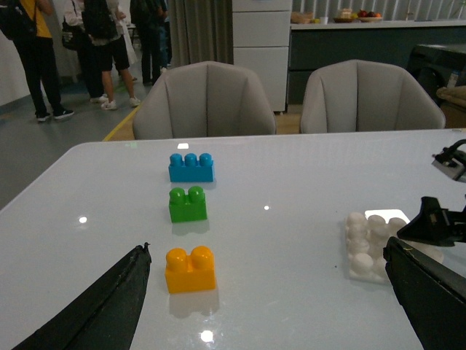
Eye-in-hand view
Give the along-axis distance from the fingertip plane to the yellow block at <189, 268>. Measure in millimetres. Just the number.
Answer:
186
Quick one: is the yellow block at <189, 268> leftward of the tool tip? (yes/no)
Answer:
yes
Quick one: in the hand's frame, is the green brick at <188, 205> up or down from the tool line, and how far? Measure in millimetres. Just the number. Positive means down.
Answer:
220
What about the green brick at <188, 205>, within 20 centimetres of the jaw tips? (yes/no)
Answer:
no
